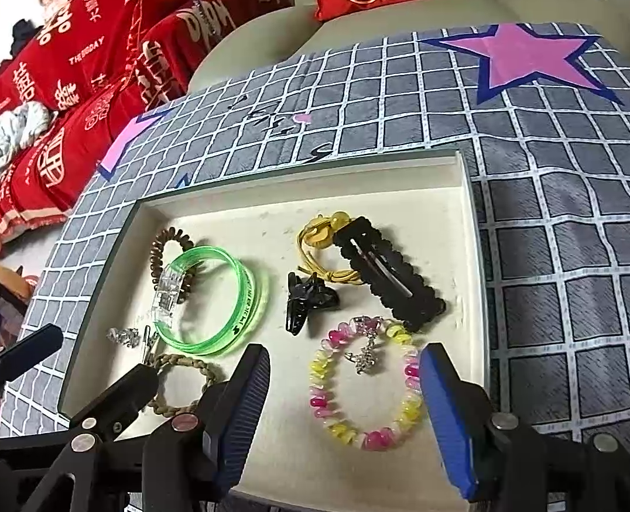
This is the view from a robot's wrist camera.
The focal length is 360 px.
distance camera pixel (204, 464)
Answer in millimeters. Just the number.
69
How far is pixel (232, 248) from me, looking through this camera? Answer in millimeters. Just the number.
273
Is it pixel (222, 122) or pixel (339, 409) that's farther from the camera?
pixel (222, 122)
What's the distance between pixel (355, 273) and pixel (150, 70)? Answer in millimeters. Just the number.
950
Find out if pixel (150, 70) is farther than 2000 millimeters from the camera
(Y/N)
N
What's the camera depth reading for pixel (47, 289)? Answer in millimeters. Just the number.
369
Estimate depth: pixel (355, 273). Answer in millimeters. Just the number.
218
